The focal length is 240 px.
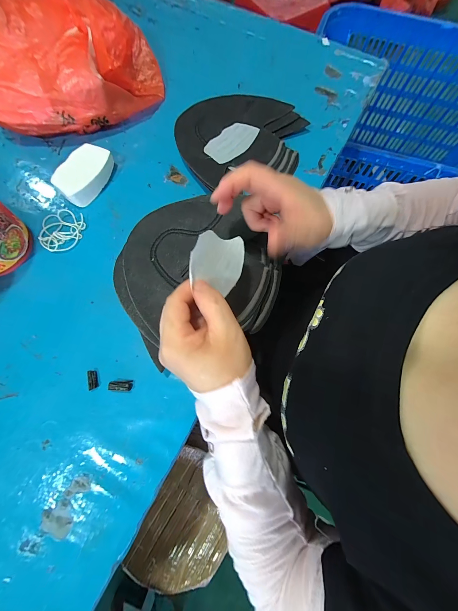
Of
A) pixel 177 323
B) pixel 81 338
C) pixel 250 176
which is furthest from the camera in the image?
pixel 81 338

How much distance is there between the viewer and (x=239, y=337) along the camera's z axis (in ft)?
0.631

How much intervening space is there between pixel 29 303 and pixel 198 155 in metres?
0.333

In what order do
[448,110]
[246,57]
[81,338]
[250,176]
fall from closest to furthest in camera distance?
1. [250,176]
2. [81,338]
3. [246,57]
4. [448,110]

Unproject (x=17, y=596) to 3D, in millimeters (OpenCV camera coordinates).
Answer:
(-223, 306, 250)

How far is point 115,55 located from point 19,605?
2.509ft

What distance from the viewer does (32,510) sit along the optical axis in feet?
0.885

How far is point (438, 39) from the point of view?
0.637m

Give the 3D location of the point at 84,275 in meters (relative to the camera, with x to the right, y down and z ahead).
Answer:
(-0.209, -0.044, 0.344)

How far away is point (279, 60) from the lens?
0.477 meters

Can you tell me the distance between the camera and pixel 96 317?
0.331m

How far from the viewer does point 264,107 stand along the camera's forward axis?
0.397 metres

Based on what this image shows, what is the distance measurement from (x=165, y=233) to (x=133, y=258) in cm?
5.2

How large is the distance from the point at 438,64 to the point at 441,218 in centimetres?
78.6

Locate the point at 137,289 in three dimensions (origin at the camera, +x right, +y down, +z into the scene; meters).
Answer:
(-0.111, -0.020, 0.288)

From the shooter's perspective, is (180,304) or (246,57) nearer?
(180,304)

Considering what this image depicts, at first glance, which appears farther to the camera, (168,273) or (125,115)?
(125,115)

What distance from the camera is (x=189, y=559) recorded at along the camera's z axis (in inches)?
21.98

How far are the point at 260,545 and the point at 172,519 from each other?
52.6 centimetres

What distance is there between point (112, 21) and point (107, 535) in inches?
29.18

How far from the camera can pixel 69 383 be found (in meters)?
0.306

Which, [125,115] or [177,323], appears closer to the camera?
[177,323]

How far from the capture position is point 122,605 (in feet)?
2.492
